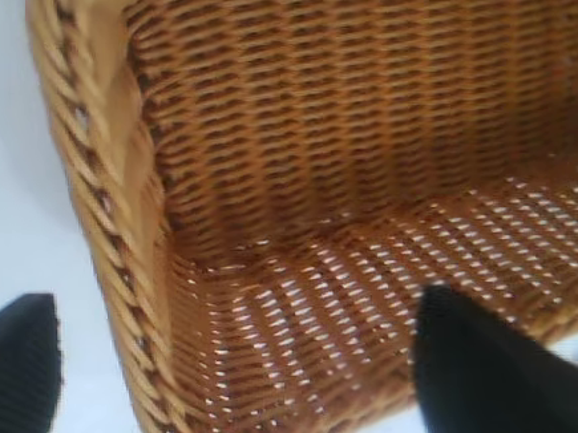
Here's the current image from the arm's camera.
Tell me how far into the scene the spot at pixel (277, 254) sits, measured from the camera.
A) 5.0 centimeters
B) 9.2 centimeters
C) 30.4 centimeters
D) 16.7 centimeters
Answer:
C) 30.4 centimeters
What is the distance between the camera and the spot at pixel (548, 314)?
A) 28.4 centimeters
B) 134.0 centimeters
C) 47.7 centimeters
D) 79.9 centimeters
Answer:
A) 28.4 centimeters
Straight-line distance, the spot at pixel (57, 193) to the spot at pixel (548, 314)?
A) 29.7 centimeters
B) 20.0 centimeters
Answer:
B) 20.0 centimeters
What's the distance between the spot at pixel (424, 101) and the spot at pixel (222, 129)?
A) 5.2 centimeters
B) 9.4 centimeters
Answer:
B) 9.4 centimeters
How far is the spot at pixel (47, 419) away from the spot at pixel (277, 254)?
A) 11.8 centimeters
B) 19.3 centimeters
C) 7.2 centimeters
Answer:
B) 19.3 centimeters
